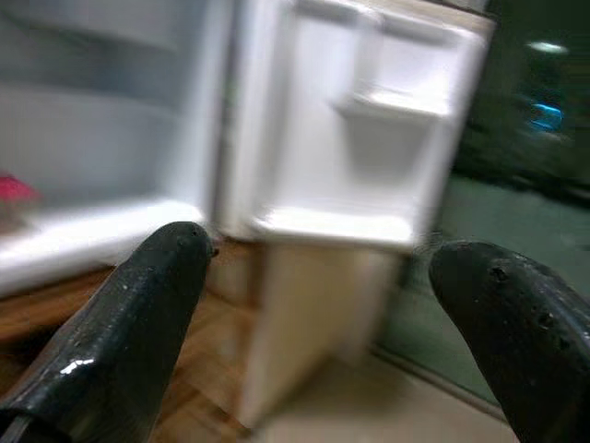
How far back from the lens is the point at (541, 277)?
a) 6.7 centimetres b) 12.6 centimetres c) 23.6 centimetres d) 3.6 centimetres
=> a
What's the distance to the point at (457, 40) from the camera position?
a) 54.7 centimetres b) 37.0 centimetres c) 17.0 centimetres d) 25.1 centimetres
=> a
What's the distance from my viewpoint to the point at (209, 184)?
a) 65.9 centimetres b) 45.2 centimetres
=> a
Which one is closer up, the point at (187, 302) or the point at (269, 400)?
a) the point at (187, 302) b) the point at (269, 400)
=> a
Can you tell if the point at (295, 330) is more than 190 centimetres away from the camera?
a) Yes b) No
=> b
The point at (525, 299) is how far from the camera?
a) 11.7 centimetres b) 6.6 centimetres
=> b
